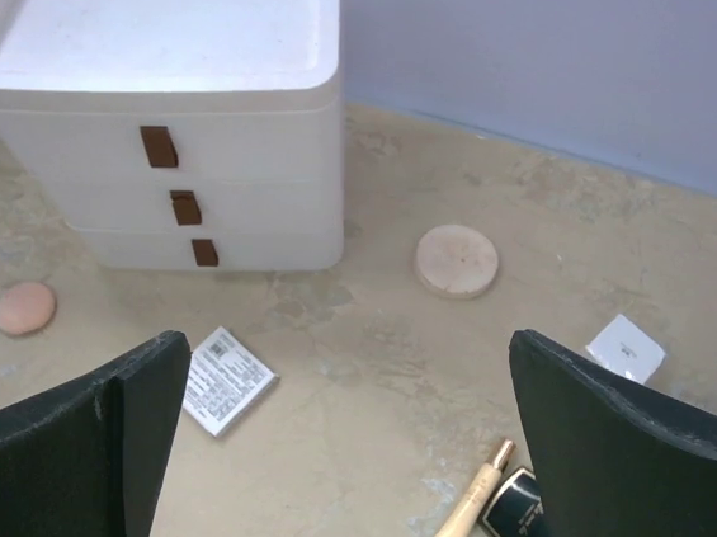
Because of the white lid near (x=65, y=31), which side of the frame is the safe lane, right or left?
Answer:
right
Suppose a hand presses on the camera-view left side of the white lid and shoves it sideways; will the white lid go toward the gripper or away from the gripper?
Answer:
toward the gripper
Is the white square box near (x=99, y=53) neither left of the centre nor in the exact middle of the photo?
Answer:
no
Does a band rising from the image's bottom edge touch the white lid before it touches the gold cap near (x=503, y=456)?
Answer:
no
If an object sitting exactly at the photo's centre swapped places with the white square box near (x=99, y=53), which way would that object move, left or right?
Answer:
left
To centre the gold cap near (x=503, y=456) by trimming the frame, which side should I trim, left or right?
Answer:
left
